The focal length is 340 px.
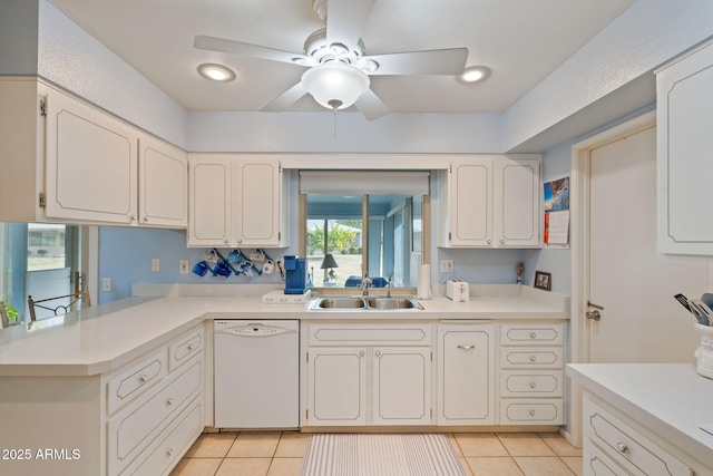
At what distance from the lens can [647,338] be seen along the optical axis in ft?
5.94

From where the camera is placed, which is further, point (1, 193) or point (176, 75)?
point (176, 75)

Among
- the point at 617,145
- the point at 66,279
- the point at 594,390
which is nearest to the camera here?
the point at 594,390

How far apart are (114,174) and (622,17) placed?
8.61 ft

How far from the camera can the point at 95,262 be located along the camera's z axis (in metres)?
2.88

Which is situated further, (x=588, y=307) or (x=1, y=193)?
(x=588, y=307)

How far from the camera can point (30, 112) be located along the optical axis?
1.44 meters

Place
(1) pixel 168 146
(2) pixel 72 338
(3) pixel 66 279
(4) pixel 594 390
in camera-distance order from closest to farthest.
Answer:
(4) pixel 594 390
(2) pixel 72 338
(1) pixel 168 146
(3) pixel 66 279

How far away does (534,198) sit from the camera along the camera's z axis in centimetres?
269

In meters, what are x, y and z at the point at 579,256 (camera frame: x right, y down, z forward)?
(1.48, 0.13, 2.26)

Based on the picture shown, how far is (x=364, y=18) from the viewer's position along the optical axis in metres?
1.18

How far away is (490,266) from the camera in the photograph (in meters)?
2.97

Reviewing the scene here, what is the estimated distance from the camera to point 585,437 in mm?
1399

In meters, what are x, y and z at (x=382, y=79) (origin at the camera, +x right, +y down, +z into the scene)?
(0.16, -0.98, 2.12)

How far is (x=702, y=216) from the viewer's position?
44.7 inches

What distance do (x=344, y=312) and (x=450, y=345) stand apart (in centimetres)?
77

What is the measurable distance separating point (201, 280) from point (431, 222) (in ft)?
6.78

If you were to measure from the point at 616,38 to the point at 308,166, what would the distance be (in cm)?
200

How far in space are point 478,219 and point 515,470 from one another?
66.2 inches

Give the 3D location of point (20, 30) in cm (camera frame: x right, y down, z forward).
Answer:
(-142, -87, 144)

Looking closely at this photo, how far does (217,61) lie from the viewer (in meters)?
1.93

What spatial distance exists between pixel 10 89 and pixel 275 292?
1.86 metres

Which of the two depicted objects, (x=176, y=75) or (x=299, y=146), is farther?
(x=299, y=146)
